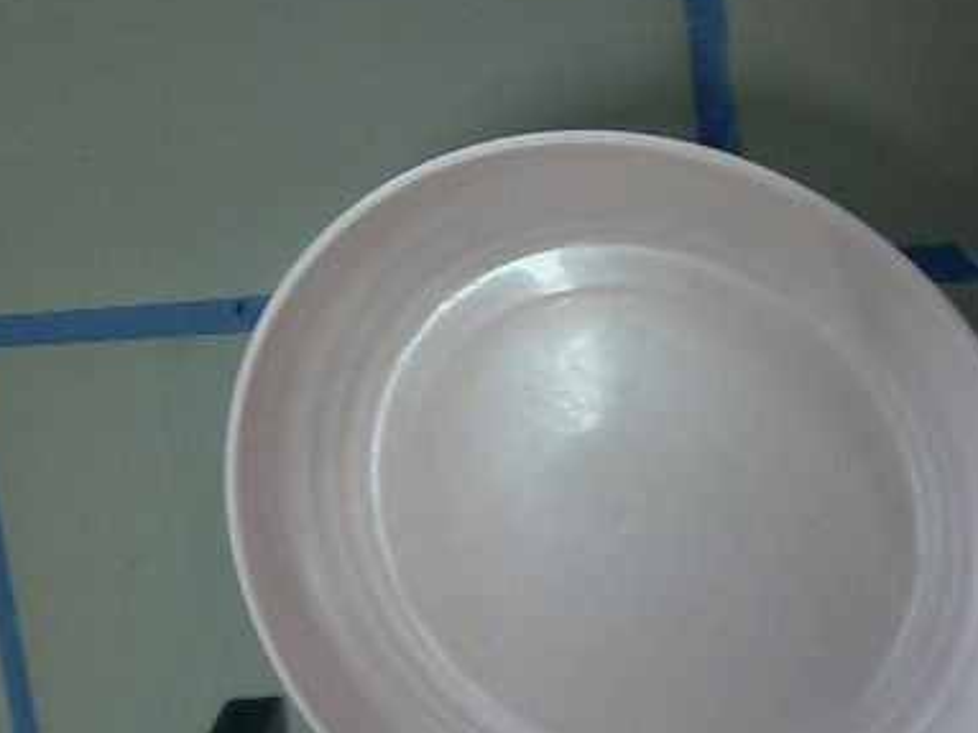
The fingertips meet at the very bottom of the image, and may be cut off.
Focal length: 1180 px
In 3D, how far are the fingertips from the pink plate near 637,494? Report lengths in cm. roughly 15.0 centimeters
